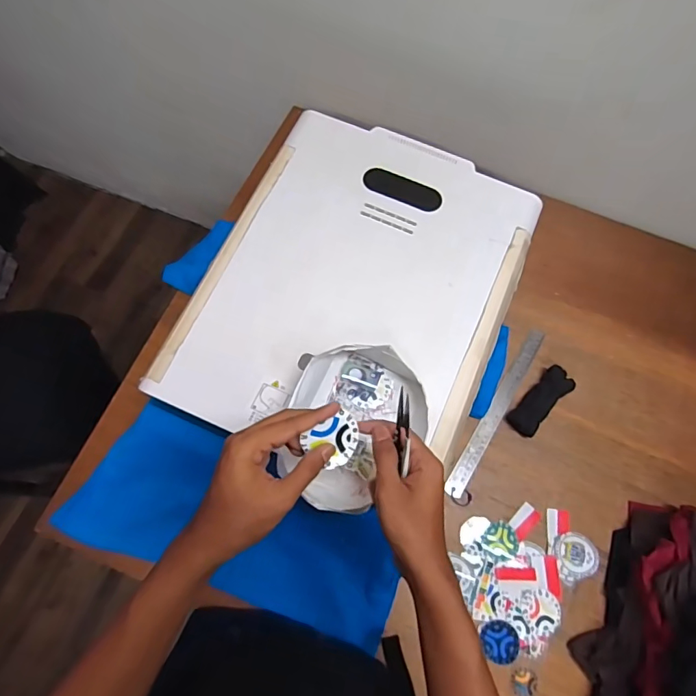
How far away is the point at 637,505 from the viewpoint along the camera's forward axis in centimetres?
72.0

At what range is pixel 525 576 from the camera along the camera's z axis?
68.2cm

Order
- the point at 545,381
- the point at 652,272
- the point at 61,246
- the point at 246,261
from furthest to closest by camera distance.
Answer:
1. the point at 61,246
2. the point at 652,272
3. the point at 545,381
4. the point at 246,261

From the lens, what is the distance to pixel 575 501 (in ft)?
2.349

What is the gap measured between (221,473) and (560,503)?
570 mm

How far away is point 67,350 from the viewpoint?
3.745 feet

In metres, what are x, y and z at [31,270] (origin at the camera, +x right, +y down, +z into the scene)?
(-1.179, -0.287, 1.708)

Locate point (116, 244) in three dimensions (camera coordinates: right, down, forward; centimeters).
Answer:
(-89.7, -40.1, 177.6)

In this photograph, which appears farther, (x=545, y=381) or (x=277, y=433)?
(x=545, y=381)

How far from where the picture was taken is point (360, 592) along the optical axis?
26.15 inches

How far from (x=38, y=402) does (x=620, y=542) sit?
4.130ft

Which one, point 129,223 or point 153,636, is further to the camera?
point 129,223

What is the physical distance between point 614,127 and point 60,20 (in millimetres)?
1591

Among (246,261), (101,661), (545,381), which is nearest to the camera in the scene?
(101,661)

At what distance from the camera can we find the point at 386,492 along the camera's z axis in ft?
1.337

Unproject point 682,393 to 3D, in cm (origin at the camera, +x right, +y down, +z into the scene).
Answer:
(57.9, 7.9, 79.4)

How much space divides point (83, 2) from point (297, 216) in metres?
1.305

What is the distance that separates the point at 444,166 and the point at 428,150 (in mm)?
39

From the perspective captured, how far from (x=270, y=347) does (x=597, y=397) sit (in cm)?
55.7

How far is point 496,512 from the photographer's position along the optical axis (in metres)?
0.715

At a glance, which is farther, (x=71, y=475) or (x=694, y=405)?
(x=694, y=405)

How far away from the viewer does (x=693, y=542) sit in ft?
2.012

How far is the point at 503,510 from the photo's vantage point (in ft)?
2.349
